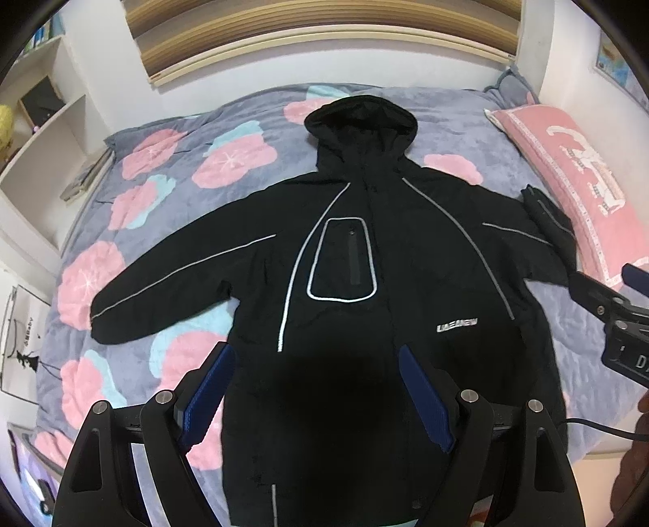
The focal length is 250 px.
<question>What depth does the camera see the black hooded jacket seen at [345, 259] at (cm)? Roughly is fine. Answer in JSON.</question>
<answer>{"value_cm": 42}</answer>
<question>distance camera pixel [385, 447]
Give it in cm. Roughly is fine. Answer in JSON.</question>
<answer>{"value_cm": 27}</answer>
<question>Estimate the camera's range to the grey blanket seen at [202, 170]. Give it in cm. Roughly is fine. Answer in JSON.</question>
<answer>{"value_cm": 58}</answer>
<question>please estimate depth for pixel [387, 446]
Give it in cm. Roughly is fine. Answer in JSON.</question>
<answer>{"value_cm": 27}</answer>
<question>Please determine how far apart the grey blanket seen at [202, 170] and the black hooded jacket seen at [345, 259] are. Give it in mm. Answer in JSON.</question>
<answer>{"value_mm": 472}</answer>
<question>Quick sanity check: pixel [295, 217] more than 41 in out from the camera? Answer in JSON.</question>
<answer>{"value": false}</answer>
